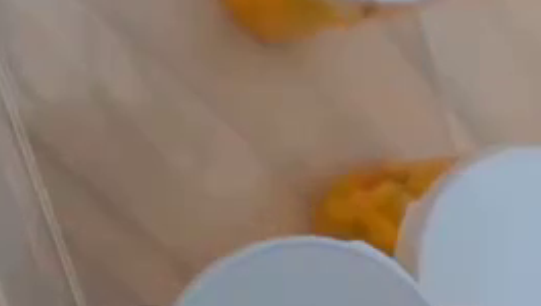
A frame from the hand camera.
Measured from the camera, the farther of the spot at pixel column 95, row 296 and the spot at pixel column 521, row 5 is the spot at pixel column 521, row 5.
The spot at pixel column 119, row 56 is at a depth of 182 mm.
The distance from the camera to the spot at pixel column 191, row 159 is 187 mm.
